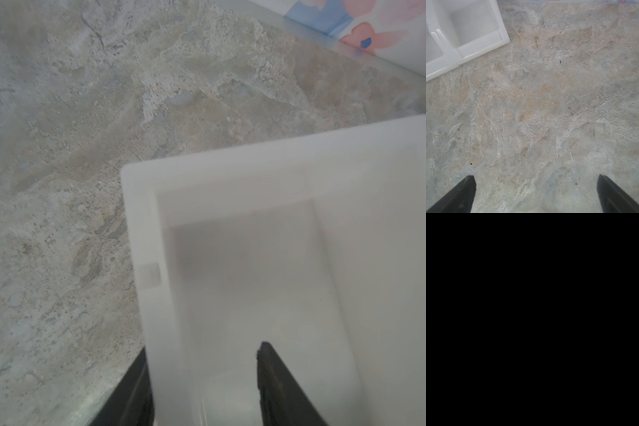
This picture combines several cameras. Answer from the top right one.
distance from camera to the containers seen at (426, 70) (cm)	30.2
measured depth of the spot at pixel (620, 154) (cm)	23.3
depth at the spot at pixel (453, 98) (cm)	30.0
